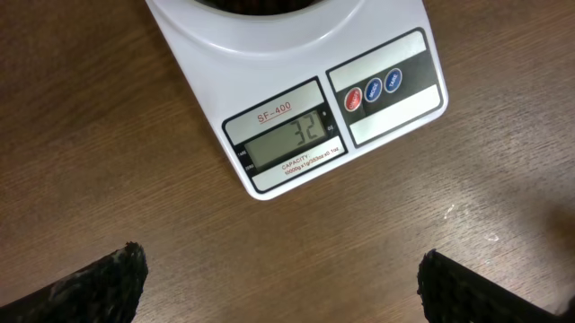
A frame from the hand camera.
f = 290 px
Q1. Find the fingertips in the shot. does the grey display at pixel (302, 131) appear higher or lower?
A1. higher

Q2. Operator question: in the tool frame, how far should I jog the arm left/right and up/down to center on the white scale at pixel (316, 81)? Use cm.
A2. right: 1.9 centimetres and up: 3.8 centimetres

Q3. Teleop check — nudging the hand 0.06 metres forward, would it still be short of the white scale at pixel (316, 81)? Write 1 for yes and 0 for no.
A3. 1

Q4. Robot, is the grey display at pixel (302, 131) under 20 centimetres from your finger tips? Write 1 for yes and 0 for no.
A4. 1

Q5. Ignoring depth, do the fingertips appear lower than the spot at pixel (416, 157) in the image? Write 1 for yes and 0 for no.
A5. 1

